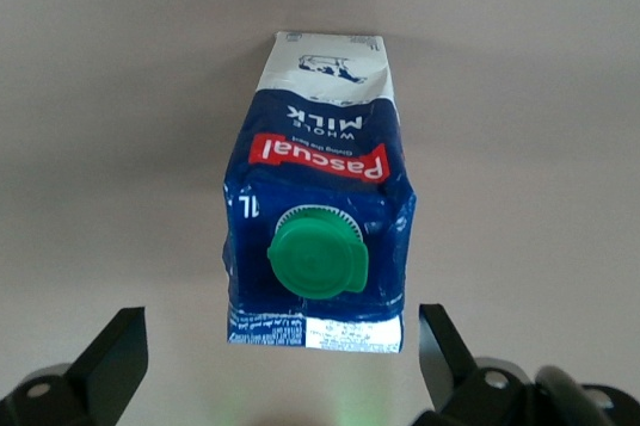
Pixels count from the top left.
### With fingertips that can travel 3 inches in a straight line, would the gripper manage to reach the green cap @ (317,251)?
Yes.

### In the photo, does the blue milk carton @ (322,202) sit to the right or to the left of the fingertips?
right

